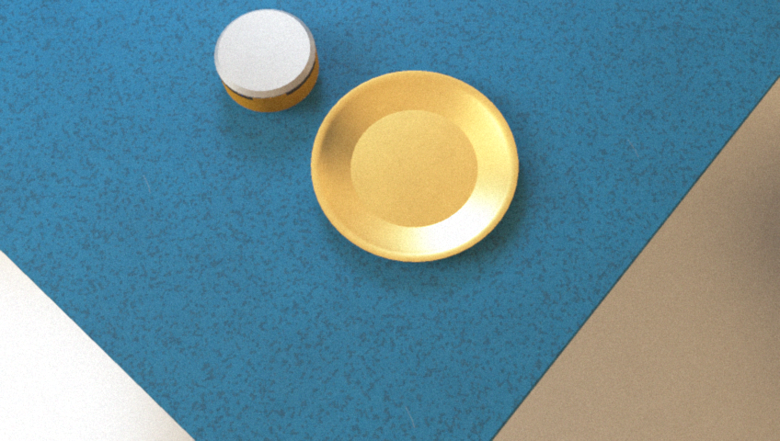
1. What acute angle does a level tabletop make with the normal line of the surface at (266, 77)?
Approx. 90°.
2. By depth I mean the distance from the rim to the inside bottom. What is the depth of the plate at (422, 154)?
Approx. 1.1 centimeters.
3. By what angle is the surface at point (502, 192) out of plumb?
Approx. 65°.
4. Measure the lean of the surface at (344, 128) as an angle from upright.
Approx. 68°.
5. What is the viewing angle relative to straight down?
Approx. 19°.
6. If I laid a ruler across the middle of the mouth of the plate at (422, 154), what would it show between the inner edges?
Approx. 15.9 centimeters.
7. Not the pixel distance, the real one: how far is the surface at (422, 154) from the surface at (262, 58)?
Approx. 15.5 centimeters.
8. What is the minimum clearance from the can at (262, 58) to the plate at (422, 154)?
Approx. 2.8 centimeters.
